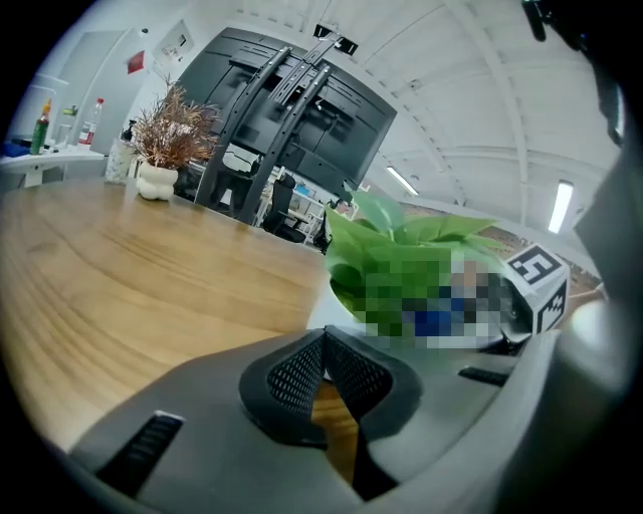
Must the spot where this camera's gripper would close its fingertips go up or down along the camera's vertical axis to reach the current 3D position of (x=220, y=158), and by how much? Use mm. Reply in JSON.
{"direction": "up", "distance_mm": 437}

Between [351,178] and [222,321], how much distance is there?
81.3 cm

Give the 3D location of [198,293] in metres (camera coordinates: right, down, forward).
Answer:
(-0.139, 0.042, 0.139)

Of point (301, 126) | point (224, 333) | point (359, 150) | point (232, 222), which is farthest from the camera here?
point (359, 150)

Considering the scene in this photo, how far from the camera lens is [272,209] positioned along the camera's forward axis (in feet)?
6.021

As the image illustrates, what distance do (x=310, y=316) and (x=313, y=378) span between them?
0.411 ft

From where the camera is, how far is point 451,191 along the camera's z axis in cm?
289.0

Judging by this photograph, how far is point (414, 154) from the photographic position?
100.31 inches

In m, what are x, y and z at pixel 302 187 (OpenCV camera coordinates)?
(-0.450, -1.540, 3.214)

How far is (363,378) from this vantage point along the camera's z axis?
0.067 meters

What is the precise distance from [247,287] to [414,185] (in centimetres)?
480.8

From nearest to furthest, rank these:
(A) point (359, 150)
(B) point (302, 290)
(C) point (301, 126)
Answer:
(B) point (302, 290), (C) point (301, 126), (A) point (359, 150)

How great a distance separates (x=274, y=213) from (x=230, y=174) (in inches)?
27.27

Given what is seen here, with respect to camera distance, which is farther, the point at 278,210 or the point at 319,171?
the point at 278,210

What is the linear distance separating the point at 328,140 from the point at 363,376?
33.39 inches

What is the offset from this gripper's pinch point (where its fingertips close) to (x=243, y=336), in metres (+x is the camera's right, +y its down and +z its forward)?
(-0.085, 0.025, 0.018)

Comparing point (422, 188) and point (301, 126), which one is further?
point (422, 188)

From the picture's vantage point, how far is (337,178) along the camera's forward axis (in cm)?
70.3

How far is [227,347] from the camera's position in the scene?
0.355ft

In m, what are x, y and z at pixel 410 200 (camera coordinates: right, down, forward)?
(2.558, -1.632, 3.952)

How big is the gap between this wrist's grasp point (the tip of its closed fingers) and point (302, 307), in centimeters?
11.8

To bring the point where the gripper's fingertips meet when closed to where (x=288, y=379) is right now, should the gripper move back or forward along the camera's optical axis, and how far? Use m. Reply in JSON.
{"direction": "back", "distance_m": 0.047}

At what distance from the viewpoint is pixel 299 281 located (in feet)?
0.951

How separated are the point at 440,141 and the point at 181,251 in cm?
341.3

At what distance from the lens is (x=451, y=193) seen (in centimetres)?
295.3

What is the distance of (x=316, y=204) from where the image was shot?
347.7 centimetres

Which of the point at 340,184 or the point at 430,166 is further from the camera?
the point at 430,166
